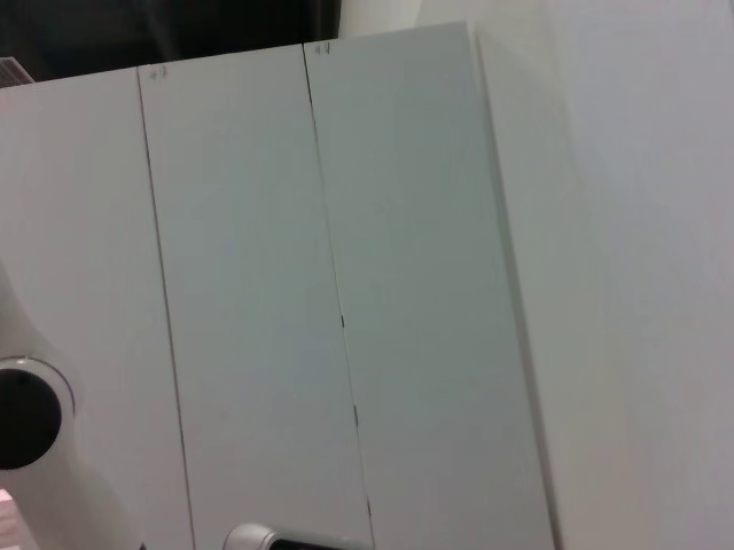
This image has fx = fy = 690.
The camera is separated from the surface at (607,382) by 0.98 metres.
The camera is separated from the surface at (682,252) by 0.76 metres.
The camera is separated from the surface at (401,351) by 1.28 metres.
